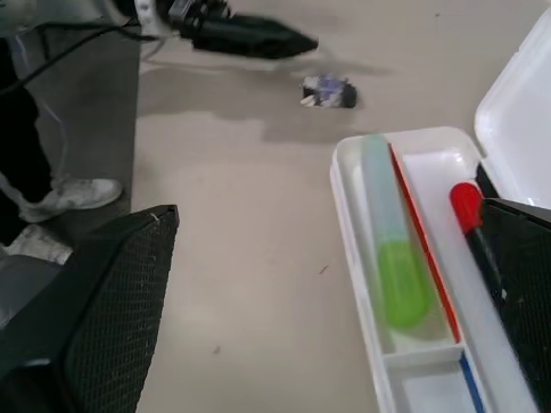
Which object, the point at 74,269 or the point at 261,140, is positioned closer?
the point at 74,269

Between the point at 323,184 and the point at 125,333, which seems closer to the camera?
the point at 125,333

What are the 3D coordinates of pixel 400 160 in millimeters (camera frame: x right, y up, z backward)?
(80, 29, -282)

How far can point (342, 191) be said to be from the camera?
0.845 feet

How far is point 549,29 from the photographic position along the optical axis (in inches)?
8.59

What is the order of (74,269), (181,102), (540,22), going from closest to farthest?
(74,269) → (540,22) → (181,102)

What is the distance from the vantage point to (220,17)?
10.85 inches

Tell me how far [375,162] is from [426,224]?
0.150 feet

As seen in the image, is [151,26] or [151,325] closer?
[151,325]

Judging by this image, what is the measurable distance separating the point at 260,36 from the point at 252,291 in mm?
152

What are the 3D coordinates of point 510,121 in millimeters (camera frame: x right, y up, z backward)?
(133, 48, -245)

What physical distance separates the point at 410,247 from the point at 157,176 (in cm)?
17.0

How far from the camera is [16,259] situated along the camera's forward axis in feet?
1.30

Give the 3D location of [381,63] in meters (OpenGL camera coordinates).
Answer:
(0.087, 0.118, -0.357)

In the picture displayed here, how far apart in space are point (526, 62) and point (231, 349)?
8.49 inches

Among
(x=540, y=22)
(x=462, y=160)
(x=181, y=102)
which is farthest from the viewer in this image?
(x=181, y=102)

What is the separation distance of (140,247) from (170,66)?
33.3cm

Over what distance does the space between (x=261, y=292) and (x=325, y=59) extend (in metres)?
0.22

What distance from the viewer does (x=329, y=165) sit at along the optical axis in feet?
0.95

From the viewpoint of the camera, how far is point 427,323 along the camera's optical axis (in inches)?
8.29

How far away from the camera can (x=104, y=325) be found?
0.07 metres

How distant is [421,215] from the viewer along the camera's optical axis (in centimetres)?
25.6

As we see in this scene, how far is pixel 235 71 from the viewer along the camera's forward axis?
1.208ft
